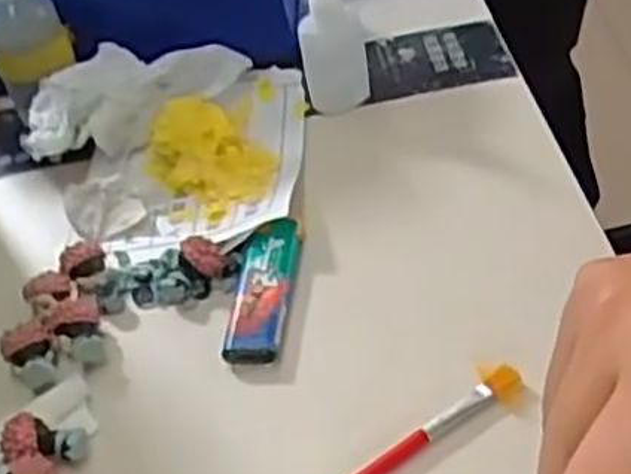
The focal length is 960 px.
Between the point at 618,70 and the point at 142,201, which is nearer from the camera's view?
the point at 142,201

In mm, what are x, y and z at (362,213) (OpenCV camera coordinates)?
(22, -11, 455)

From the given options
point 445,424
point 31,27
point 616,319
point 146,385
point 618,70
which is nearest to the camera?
point 616,319

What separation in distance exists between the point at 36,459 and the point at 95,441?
2.6cm

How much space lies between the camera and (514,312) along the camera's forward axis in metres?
0.41

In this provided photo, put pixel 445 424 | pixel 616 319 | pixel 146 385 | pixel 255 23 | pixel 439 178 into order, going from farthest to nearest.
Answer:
pixel 255 23 > pixel 439 178 > pixel 146 385 > pixel 445 424 > pixel 616 319

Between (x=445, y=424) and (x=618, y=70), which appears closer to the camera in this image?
(x=445, y=424)

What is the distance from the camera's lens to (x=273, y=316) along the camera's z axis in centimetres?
41.0

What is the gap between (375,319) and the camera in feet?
1.35

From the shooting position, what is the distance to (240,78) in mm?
543

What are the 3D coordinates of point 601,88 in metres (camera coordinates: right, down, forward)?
(0.436, -0.227, 1.431)

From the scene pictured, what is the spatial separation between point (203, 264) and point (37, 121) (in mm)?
129

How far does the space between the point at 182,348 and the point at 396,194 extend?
0.408ft

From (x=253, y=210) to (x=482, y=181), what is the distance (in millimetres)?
112

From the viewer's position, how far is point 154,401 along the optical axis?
39.9 centimetres

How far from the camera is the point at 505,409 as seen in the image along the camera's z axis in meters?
0.36

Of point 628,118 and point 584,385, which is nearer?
point 584,385

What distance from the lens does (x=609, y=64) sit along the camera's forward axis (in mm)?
1403

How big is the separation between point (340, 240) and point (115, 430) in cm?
12.7

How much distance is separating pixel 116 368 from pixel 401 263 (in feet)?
0.42

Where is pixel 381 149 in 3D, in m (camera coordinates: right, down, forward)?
(0.034, -0.044, 0.486)

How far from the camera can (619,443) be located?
188 mm

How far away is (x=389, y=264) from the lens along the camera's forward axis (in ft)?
1.44
